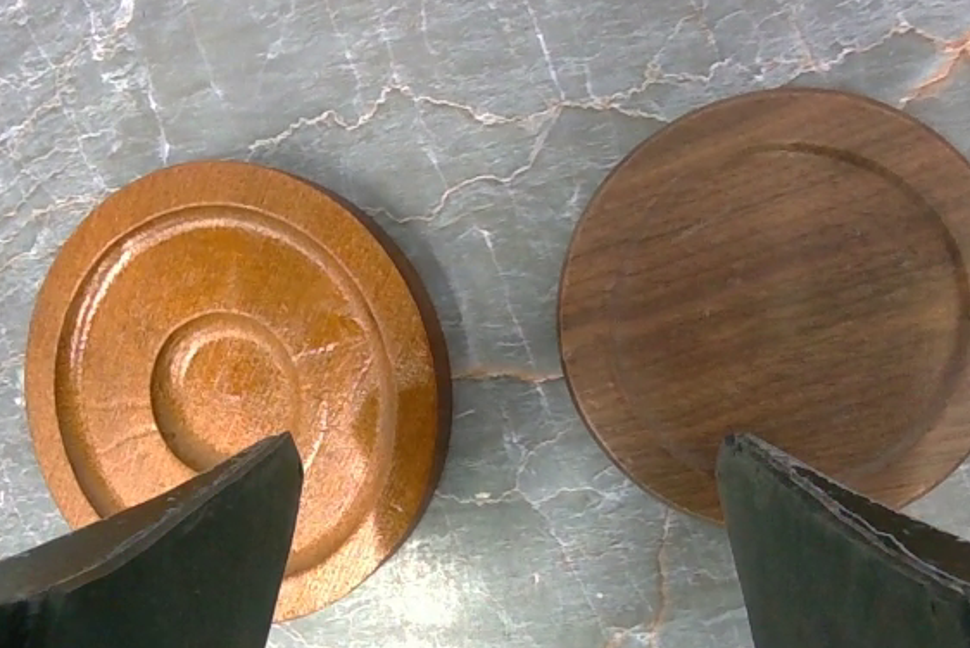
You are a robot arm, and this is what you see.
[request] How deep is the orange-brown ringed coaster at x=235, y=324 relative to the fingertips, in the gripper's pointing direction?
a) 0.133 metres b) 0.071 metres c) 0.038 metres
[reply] c
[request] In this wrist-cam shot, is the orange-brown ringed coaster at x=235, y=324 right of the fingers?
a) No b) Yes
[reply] a
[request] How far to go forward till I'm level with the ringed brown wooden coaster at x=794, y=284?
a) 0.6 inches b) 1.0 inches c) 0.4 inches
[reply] b
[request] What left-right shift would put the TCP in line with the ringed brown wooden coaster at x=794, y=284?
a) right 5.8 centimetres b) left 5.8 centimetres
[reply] a
